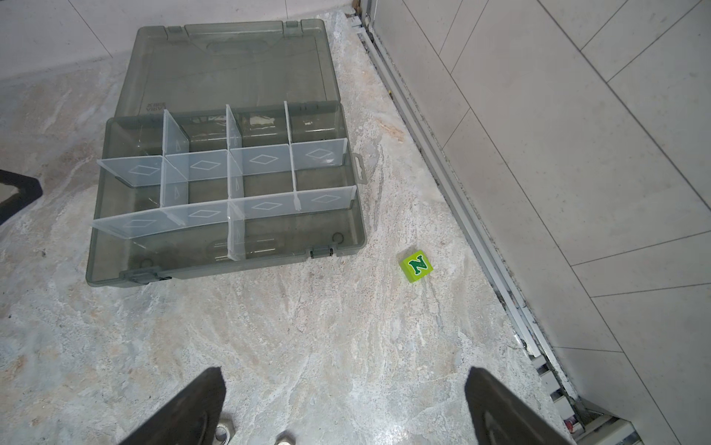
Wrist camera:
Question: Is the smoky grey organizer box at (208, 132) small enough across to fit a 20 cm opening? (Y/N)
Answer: N

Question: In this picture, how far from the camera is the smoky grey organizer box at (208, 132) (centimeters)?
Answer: ~36.8 cm

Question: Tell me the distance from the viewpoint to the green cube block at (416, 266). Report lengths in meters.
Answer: ~0.315 m

